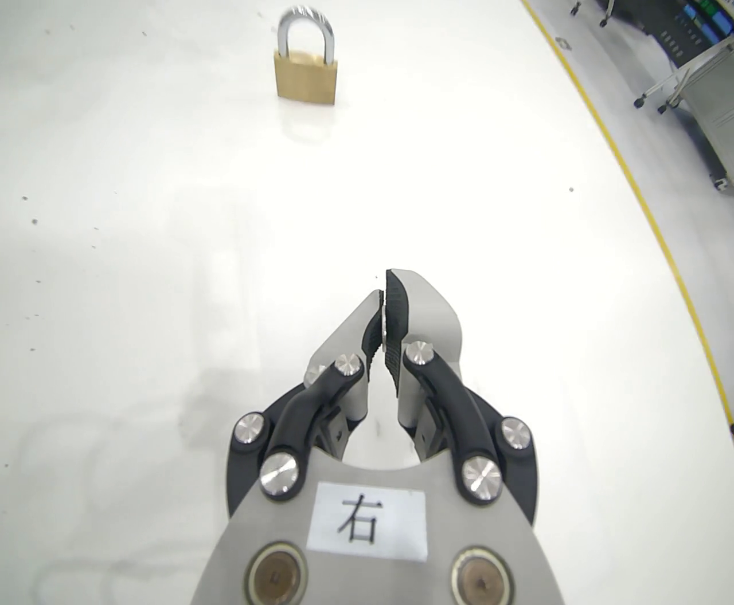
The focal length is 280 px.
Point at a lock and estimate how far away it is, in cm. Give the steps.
Pixel: (305, 81)
Edges: (275, 52), (334, 57)
Size in the image = sqrt((334 - 275)**2 + (57 - 52)**2) = 59 px
True size ~ 4.1 cm
Distance = focal length * true size / size in the image = 280 * 4.1 / 59 = 19.5 cm
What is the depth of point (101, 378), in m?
0.14
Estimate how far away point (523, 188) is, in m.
0.23
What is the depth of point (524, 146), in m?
0.25
